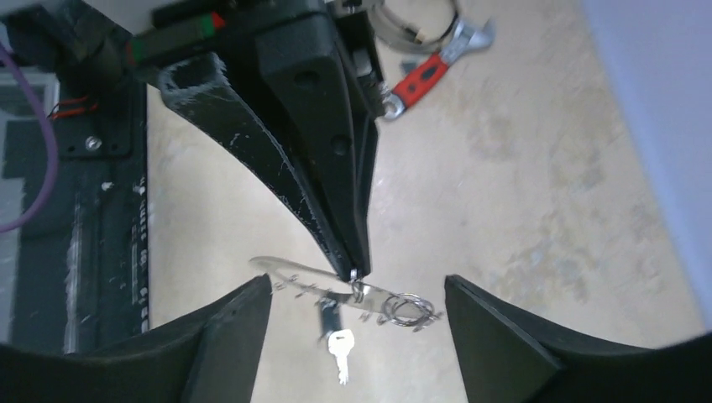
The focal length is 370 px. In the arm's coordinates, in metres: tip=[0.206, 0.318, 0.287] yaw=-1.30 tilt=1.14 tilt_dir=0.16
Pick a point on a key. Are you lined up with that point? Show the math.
Key: at (342, 340)
Going straight down, the gripper lands at: (303, 304)
Error right in the picture ≈ 0.044 m
Error up in the picture ≈ -0.037 m
Picture right, in the arm's axes = (cos(yaw), sin(yaw)) = (cos(-1.30), sin(-1.30)) = (0.267, -0.964)
Picture up, in the arm's axes = (-sin(yaw), cos(yaw)) = (0.964, 0.267)
Move = error right × picture right + error up × picture up = 0.044 × (0.267, -0.964) + (-0.037) × (0.964, 0.267) = (-0.024, -0.052) m
Goal = tip + move = (0.206, 0.318) + (-0.024, -0.052) = (0.182, 0.266) m
Length of the move = √((-0.024)² + (-0.052)²) = 0.057 m
Lined up (within 0.02 m)? 0.057 ≥ 0.02, so no
